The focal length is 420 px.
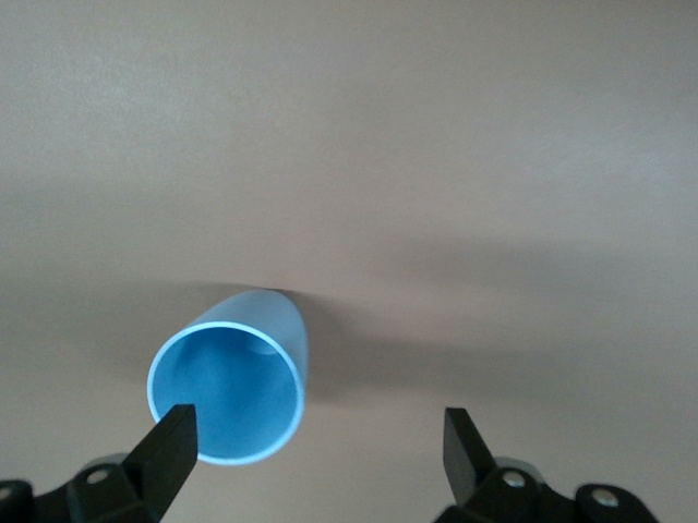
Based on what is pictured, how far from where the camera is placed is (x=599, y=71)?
0.903ft

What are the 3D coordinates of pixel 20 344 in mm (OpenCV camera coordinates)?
(-250, 62, 315)

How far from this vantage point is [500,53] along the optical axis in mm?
273

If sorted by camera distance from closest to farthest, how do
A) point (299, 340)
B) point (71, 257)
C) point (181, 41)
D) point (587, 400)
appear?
1. point (299, 340)
2. point (181, 41)
3. point (71, 257)
4. point (587, 400)

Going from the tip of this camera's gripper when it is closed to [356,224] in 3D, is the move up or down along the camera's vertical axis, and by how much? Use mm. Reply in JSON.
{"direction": "up", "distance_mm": 87}

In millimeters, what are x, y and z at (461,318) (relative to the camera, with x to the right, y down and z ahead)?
(81, 41, 311)

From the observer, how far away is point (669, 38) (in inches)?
10.68

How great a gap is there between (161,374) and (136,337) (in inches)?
4.16

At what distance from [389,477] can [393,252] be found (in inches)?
7.31

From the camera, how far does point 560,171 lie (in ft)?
0.947

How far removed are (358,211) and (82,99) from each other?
19.8 cm

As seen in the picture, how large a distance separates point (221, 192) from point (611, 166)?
26.9 cm

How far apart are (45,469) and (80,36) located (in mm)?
328

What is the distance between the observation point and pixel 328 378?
0.321 meters

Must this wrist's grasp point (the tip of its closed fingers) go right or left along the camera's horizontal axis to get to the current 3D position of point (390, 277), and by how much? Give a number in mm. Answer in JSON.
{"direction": "right", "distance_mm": 39}

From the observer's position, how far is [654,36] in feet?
0.889

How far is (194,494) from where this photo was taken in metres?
0.343

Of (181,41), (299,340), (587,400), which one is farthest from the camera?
(587,400)

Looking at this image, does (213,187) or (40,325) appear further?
(40,325)

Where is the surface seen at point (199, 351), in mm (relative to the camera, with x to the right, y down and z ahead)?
(-100, 58, 275)

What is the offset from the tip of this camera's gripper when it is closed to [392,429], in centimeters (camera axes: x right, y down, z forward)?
(4.2, 7.1, 16.7)

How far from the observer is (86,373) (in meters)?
0.320

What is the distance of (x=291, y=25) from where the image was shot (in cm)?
26.9

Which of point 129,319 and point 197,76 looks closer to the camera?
point 197,76

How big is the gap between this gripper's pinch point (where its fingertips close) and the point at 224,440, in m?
0.106

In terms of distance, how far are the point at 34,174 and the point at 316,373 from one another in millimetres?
243

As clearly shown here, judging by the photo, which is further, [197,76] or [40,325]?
[40,325]
